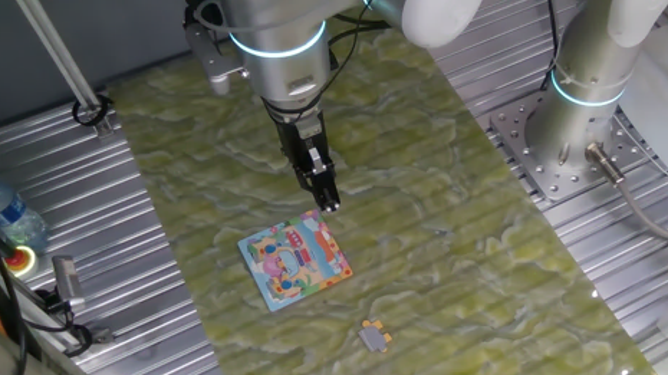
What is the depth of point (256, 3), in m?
0.618
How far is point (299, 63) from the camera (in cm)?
69.9
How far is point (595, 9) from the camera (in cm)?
93.5
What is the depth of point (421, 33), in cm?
63.2
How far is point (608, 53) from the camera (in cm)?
98.4
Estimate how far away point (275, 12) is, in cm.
62.9
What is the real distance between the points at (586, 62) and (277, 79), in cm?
51.5
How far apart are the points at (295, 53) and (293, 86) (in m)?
0.041
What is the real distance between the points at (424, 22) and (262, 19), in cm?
15.6
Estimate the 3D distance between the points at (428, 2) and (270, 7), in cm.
15.0
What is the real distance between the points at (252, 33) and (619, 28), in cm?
53.3
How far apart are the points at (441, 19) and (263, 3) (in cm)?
16.7
